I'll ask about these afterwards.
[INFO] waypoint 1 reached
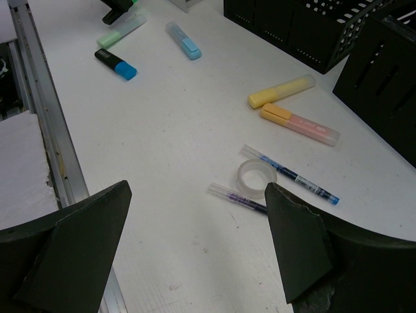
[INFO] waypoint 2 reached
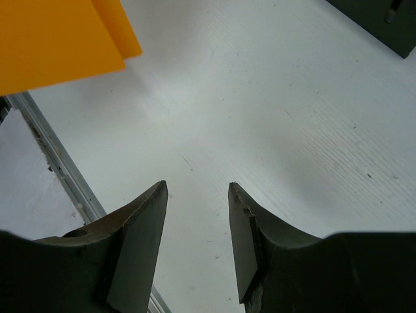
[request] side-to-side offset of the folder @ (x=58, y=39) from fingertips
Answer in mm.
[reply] left by 143 millimeters
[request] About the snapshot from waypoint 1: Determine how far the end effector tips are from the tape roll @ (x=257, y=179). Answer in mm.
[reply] 205 millimeters
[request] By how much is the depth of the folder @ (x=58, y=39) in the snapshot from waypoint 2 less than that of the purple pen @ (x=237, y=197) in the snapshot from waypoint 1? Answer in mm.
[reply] 82 millimeters
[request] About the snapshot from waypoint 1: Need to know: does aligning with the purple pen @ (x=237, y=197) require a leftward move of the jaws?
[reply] nope
